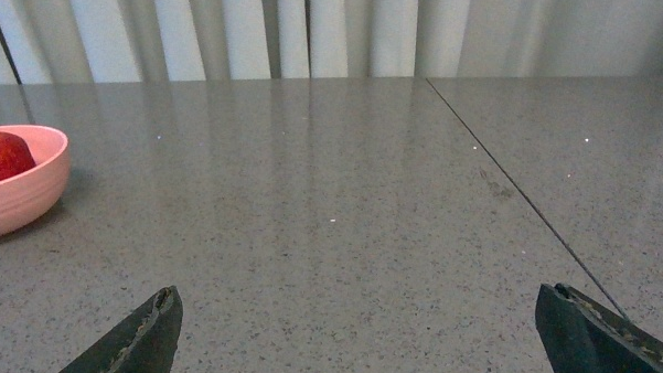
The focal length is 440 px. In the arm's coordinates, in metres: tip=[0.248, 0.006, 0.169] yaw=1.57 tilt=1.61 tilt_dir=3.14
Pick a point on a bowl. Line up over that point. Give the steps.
Bowl: pixel (7, 198)
Spot straight below the gripper: below the picture
Offset right in the picture: about -0.227 m
Offset up in the picture: about 0.195 m
Picture right, in the arm's axes = (cos(yaw), sin(yaw)) = (cos(1.57), sin(1.57)) = (0.001, 1.000)
Picture up, in the arm's axes = (-sin(yaw), cos(yaw)) = (-1.000, 0.001)
Move = offset right * picture right + offset up * picture up = -0.227 * (0.001, 1.000) + 0.195 * (-1.000, 0.001) = (-0.195, -0.227) m
Goal = tip + move = (0.248, 0.006) + (-0.195, -0.227) = (0.053, -0.221) m
Length of the move = sqrt((-0.195)^2 + (-0.227)^2) = 0.299 m
Lined up already (within 0.02 m)? 0.299 >= 0.02, so no
